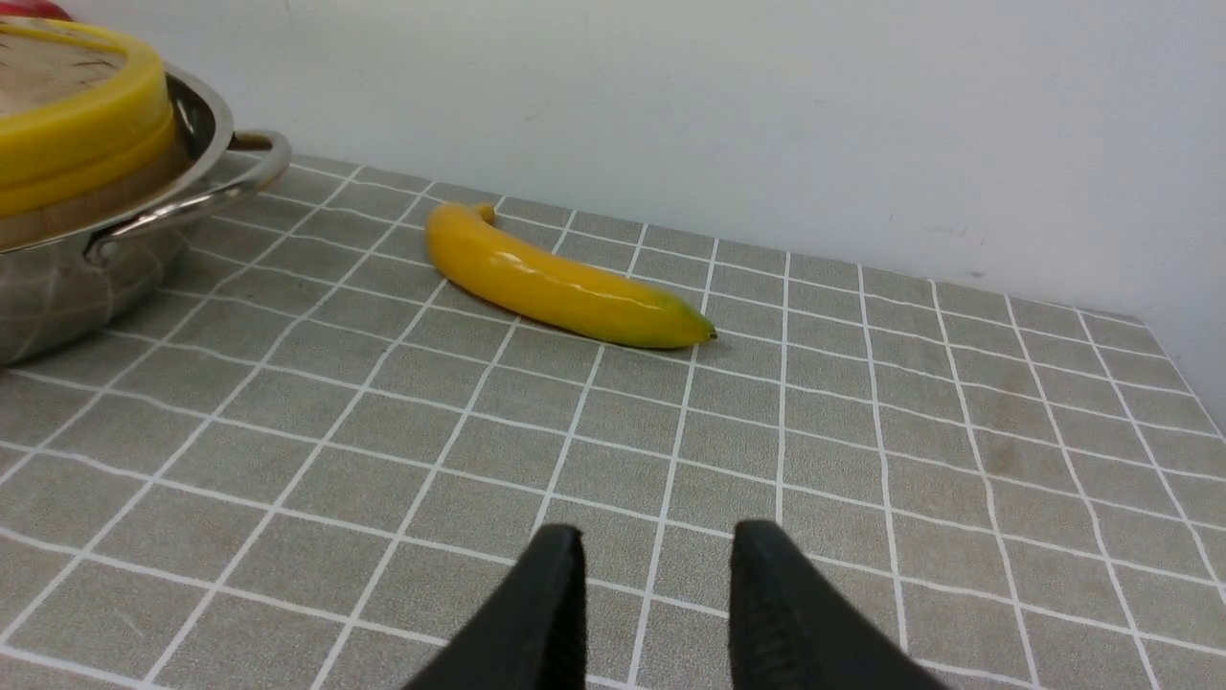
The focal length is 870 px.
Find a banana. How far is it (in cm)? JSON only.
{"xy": [565, 282], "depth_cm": 46.2}
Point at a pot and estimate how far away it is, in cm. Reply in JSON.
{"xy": [57, 279], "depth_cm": 35.7}
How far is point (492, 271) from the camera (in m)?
0.472
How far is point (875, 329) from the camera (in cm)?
52.7
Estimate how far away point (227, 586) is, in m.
0.310
